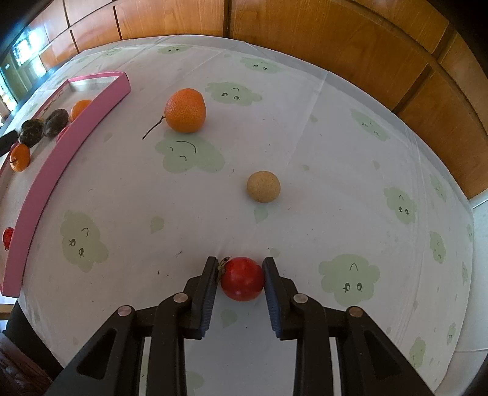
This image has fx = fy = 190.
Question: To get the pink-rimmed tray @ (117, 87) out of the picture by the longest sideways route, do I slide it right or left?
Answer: right

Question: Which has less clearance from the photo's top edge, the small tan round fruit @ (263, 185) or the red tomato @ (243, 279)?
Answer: the small tan round fruit

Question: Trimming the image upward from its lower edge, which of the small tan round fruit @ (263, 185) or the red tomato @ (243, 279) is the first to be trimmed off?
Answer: the red tomato

